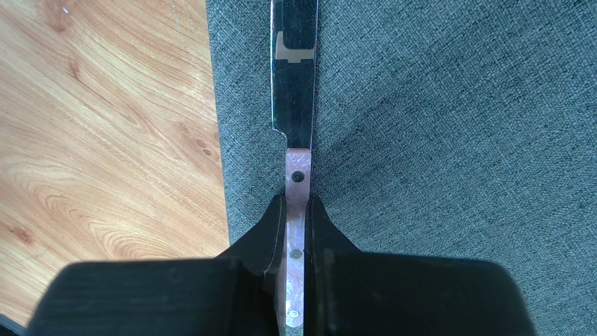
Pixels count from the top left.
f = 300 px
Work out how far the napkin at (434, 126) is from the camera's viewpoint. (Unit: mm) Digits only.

127

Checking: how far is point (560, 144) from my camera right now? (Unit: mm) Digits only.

121

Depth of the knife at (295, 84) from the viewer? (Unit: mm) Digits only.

124

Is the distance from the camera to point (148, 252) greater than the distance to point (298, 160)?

yep

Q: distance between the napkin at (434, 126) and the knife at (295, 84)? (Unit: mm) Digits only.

62

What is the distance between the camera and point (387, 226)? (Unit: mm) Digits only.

152

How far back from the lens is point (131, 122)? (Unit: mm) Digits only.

154

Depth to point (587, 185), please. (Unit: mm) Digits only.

126

